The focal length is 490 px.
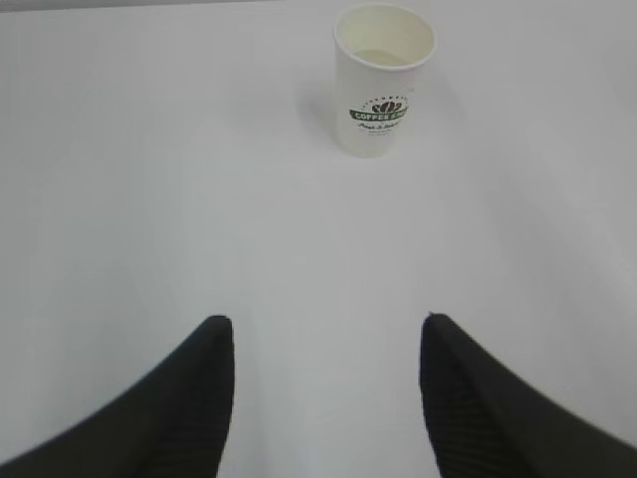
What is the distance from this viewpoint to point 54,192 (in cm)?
43.3

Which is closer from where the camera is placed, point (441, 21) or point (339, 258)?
point (339, 258)

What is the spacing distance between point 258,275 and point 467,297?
171mm

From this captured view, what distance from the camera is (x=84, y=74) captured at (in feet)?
1.716

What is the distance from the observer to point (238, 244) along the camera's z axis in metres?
0.414

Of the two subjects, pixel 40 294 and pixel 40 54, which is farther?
pixel 40 54

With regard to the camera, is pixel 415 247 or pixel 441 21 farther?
pixel 441 21

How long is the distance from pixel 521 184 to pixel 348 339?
0.773ft

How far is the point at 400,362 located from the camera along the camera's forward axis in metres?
0.364

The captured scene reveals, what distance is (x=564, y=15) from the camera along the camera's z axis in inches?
25.43

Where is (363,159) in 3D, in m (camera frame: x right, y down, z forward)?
(0.044, -0.062, 0.480)

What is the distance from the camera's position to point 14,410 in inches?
12.92

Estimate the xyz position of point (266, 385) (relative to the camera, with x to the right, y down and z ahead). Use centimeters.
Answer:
(-3.7, 11.6, 34.8)

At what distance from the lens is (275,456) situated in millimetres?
322

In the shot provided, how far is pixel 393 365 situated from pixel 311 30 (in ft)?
1.366

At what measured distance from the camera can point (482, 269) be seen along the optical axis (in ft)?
1.362

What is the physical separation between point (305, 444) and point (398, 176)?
10.00 inches

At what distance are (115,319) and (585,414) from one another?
34.8 cm

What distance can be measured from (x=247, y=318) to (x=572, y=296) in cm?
26.6

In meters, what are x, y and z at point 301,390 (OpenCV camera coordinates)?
(-0.012, 0.119, 0.348)

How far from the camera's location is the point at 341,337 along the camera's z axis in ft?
1.222
